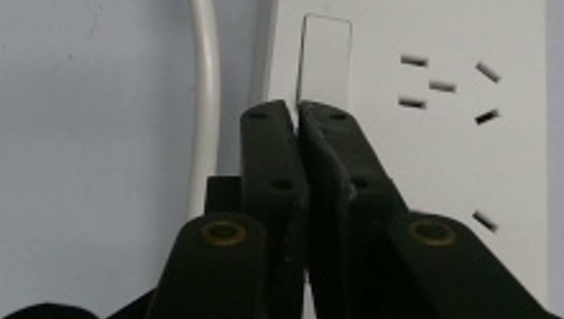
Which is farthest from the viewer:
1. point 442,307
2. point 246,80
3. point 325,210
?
point 246,80

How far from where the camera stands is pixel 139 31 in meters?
0.169

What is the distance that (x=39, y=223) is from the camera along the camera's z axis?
15.3 cm

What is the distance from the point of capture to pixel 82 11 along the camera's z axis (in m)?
0.166

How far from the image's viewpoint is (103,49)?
165mm

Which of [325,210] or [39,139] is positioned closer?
[325,210]

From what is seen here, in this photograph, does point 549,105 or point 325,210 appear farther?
point 549,105

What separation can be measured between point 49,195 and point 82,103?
29 mm

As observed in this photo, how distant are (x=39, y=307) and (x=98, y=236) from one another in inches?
3.79

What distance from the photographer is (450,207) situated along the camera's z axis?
0.155 m

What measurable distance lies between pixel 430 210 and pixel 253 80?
0.206 feet

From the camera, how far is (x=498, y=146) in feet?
0.528

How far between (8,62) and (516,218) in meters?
0.153

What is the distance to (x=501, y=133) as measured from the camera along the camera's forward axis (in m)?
0.162

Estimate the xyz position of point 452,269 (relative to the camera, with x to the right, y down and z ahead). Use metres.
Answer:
(0.021, 0.013, 0.069)

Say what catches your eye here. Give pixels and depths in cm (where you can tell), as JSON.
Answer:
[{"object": "cable", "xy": [205, 57]}, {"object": "strip", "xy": [465, 31], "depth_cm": 16.5}]

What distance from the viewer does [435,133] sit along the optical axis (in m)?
0.157

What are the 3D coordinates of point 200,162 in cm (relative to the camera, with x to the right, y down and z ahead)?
(-2.2, 0.1, 15.0)
